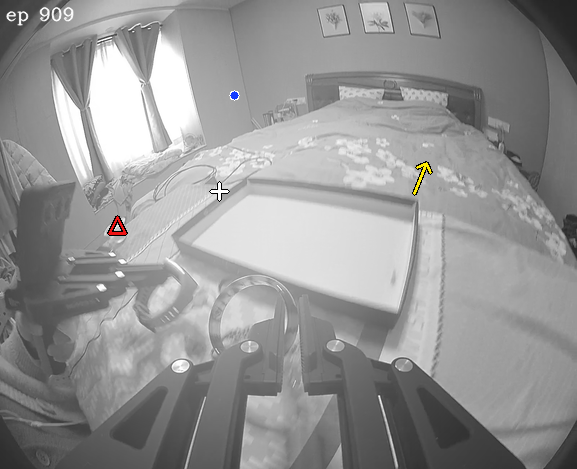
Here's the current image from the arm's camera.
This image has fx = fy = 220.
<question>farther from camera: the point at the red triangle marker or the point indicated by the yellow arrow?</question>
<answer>Depth comparison of the point at the red triangle marker and the point indicated by the yellow arrow: the farther is the point indicated by the yellow arrow.</answer>
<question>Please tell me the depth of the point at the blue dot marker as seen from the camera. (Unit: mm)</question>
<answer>The point at the blue dot marker appears at a camera distance of 2278 millimetres.</answer>
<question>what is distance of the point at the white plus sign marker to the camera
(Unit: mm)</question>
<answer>The distance from the camera to the point at the white plus sign marker is 446 millimetres.</answer>
